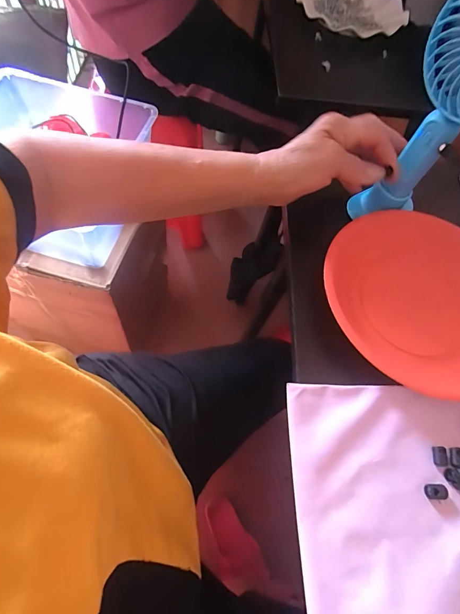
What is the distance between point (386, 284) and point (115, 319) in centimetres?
55.3

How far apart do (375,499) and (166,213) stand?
316 mm

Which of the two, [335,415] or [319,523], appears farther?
[335,415]

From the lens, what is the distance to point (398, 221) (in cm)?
37.1

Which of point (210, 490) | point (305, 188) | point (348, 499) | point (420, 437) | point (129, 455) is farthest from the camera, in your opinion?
point (210, 490)

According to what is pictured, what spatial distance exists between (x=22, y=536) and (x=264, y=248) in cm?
79.7

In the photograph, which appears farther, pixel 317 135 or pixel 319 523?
pixel 317 135

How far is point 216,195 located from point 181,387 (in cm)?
25.3

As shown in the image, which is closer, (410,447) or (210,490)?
(410,447)

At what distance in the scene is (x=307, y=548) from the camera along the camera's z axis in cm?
24.8

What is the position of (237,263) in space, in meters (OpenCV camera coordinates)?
(0.021, -0.129, 1.028)

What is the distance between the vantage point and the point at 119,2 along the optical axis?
2.074ft

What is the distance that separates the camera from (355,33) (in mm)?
553

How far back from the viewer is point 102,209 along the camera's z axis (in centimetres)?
33.7

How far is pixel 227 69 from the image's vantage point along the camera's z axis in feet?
3.510

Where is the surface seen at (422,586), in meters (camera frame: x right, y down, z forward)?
(0.133, 0.194, 0.245)

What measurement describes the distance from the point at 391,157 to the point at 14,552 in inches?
15.54

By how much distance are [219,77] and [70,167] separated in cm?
101.9

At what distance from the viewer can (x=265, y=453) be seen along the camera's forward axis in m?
0.916

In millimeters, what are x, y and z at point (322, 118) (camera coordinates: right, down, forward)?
(84, -171, 313)

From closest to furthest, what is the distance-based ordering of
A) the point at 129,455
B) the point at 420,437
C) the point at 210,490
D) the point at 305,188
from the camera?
the point at 129,455 < the point at 420,437 < the point at 305,188 < the point at 210,490

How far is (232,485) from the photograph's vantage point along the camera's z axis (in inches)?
35.13

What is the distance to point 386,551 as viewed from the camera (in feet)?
0.834
